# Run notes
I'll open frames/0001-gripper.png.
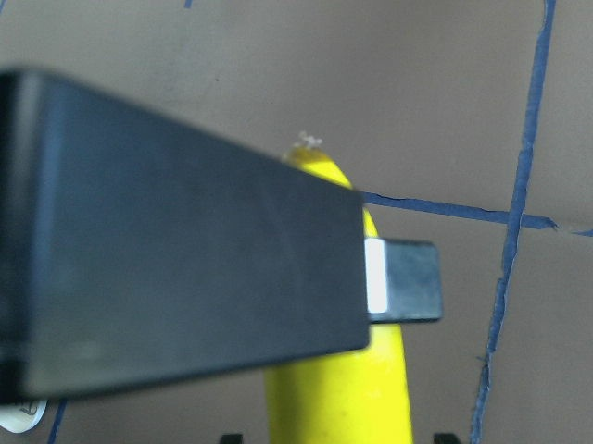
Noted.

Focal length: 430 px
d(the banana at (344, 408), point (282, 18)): 45 centimetres
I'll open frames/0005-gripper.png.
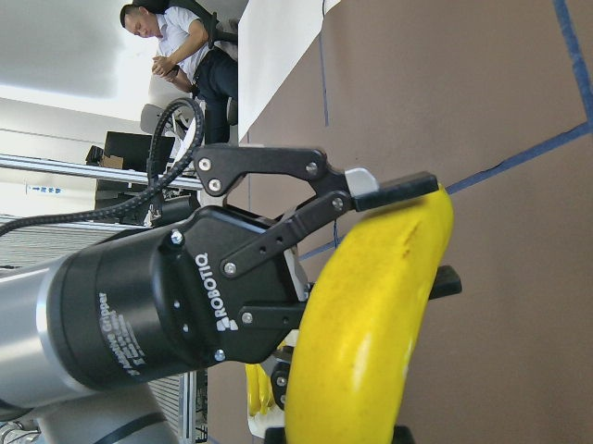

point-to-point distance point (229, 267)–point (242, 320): 3 centimetres
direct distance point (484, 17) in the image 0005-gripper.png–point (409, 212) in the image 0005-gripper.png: 37 centimetres
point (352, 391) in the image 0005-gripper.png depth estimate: 12 centimetres
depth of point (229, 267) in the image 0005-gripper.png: 20 centimetres
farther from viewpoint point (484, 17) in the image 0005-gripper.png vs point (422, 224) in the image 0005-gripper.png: point (484, 17) in the image 0005-gripper.png
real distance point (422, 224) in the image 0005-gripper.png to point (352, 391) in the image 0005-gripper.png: 7 centimetres
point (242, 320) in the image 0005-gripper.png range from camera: 20 centimetres
